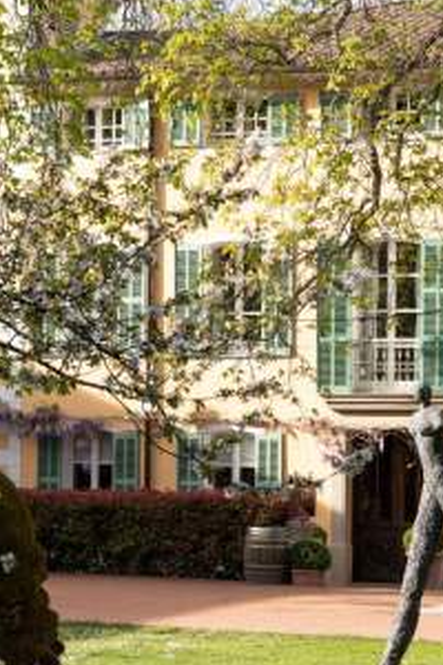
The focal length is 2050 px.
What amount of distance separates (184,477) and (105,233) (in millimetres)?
25851

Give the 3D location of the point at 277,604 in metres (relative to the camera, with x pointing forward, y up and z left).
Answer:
(27.15, -3.59, -0.75)

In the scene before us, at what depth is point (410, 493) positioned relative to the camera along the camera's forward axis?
1362 inches

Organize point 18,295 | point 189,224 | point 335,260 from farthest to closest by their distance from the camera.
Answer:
1. point 335,260
2. point 189,224
3. point 18,295

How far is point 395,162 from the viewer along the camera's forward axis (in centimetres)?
2208

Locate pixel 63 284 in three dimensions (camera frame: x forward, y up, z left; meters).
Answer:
(7.26, 0.17, 0.56)

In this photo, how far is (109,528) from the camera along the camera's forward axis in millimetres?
33143

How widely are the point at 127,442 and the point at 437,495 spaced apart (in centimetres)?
2427

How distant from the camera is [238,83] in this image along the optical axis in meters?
22.4

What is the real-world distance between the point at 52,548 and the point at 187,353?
1054 inches

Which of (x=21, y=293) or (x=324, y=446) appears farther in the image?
(x=324, y=446)

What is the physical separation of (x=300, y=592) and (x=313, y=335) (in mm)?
5583

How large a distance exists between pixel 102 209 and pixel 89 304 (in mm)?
1385

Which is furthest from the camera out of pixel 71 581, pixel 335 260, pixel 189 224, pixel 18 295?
pixel 71 581

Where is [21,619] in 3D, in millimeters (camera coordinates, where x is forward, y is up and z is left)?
(12347, -1718, 1199)

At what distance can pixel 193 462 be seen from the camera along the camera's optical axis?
6762 millimetres

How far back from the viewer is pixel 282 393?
773cm

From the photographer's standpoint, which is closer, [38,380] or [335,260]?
[38,380]

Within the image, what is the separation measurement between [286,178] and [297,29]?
1606mm

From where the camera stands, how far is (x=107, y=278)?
771 cm

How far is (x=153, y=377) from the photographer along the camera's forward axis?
6.91 meters

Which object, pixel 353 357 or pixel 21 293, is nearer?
pixel 21 293

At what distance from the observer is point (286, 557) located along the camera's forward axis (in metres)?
31.9
